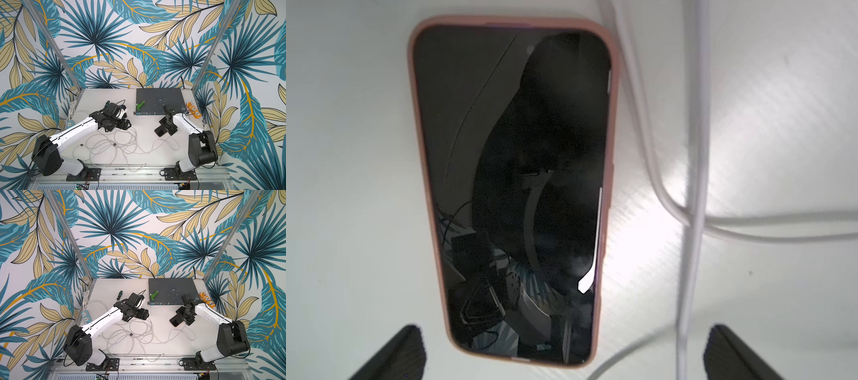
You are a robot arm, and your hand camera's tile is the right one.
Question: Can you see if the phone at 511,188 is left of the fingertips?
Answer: Yes.

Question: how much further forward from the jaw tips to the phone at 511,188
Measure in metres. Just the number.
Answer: 0.055

